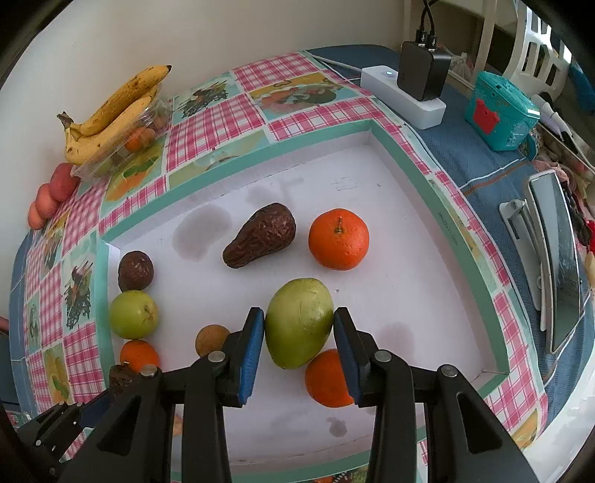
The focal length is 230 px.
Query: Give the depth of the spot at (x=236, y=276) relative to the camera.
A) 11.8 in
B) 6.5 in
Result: B) 6.5 in
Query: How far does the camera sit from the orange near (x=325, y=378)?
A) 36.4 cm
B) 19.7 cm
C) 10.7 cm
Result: C) 10.7 cm
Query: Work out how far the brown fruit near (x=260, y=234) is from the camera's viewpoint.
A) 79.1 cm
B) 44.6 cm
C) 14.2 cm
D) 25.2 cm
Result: C) 14.2 cm
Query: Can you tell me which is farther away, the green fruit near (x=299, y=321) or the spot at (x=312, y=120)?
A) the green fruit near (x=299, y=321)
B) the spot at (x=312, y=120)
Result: B) the spot at (x=312, y=120)
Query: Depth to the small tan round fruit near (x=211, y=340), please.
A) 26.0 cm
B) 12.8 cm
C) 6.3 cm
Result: B) 12.8 cm
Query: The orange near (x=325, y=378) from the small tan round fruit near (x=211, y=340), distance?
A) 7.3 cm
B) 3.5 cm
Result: A) 7.3 cm
